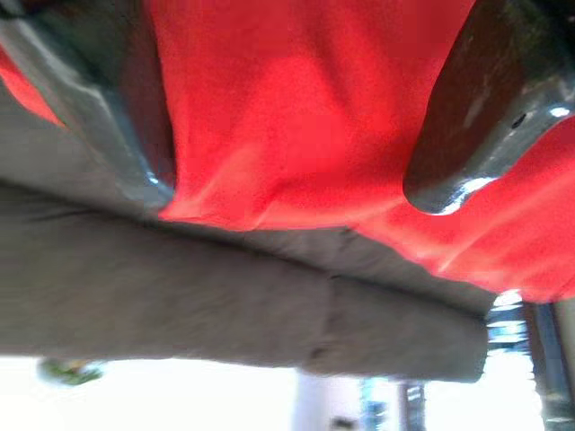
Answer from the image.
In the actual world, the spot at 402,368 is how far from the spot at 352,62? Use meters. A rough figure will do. roughly 0.98 m
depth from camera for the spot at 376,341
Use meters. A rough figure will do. It's roughly 0.85 m from the lens.
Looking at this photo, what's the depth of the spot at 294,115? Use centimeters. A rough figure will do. Roughly 9 cm.
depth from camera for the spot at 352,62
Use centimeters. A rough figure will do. Around 9 cm.
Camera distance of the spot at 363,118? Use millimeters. 96 mm from the camera.
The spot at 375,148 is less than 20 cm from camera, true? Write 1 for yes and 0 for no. 1
